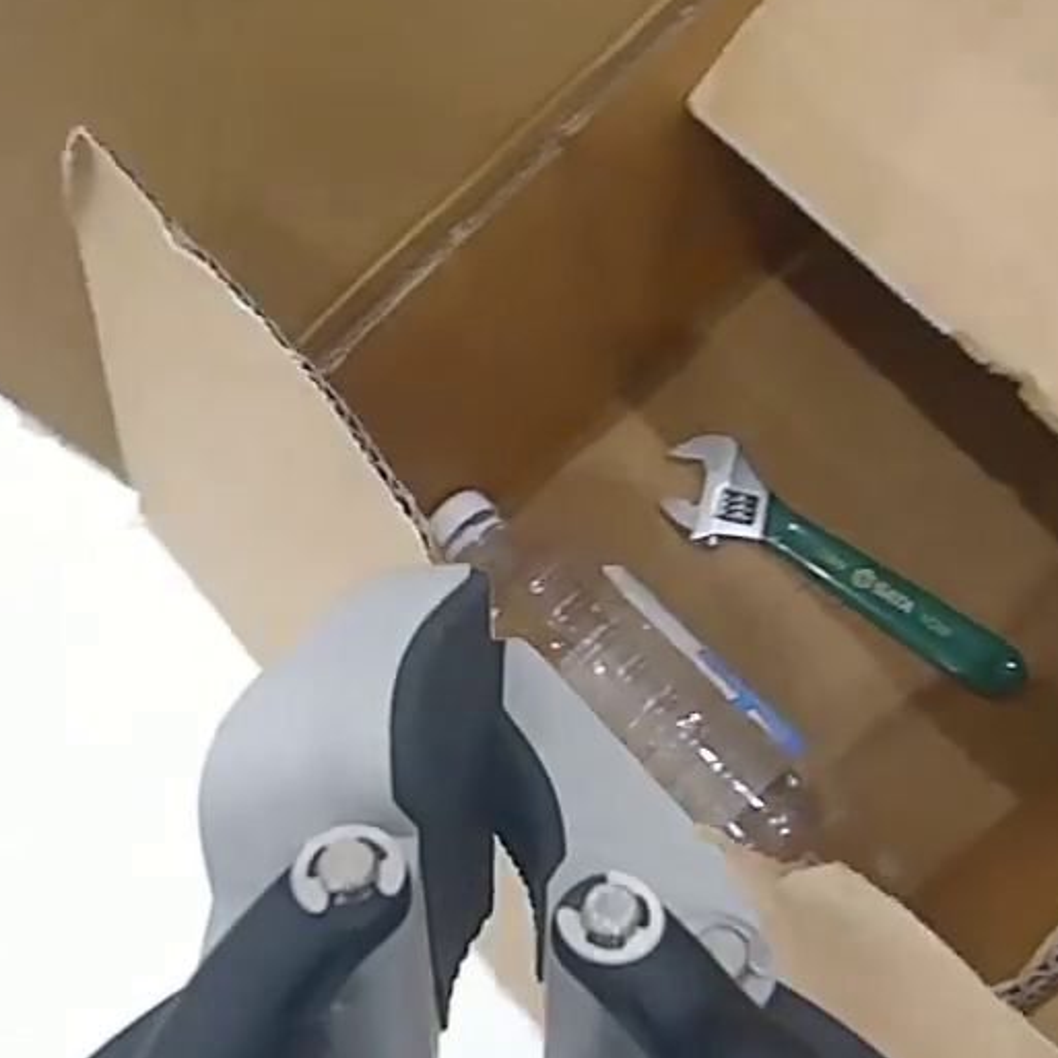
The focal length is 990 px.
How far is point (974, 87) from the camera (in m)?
0.250
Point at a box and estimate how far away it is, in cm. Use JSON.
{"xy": [570, 21], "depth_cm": 24.4}
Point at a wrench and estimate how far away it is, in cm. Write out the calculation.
Pixel: (735, 506)
Edges: (704, 482), (998, 698)
Size in the image = sqrt((998 - 704)^2 + (698 - 482)^2) = 365 px
True size: about 13.6 cm
Depth = focal length * true size / size in the image = 990 * 13.6 / 365 = 36.9 cm
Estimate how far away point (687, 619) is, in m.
0.394
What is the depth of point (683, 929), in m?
0.085
